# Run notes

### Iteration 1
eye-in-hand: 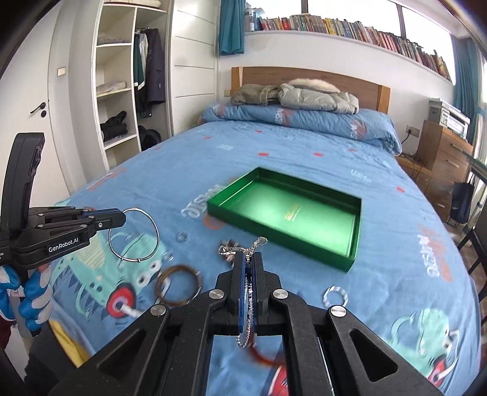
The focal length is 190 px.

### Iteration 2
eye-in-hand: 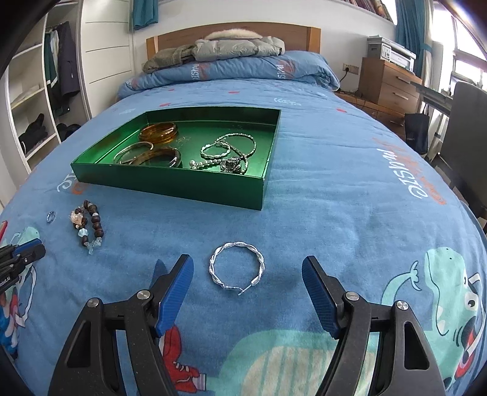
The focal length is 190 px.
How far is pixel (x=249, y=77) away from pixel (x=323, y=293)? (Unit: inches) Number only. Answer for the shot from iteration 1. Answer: 76.6
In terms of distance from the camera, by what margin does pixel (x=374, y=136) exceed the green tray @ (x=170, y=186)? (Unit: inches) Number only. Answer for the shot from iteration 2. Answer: 6.4
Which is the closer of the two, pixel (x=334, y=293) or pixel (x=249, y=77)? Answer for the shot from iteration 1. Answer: pixel (x=334, y=293)
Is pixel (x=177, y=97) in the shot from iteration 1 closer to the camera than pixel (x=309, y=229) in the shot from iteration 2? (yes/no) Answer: No.
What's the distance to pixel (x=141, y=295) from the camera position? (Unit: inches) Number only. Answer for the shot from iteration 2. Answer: 2.7
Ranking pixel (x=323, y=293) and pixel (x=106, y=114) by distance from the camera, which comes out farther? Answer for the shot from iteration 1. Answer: pixel (x=106, y=114)
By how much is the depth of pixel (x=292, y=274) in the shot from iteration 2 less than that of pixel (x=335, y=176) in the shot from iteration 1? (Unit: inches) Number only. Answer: 18.2
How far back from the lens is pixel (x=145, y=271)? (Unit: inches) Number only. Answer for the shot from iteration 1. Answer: 10.9
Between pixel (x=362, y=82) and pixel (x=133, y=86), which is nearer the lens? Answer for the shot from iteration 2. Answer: pixel (x=133, y=86)
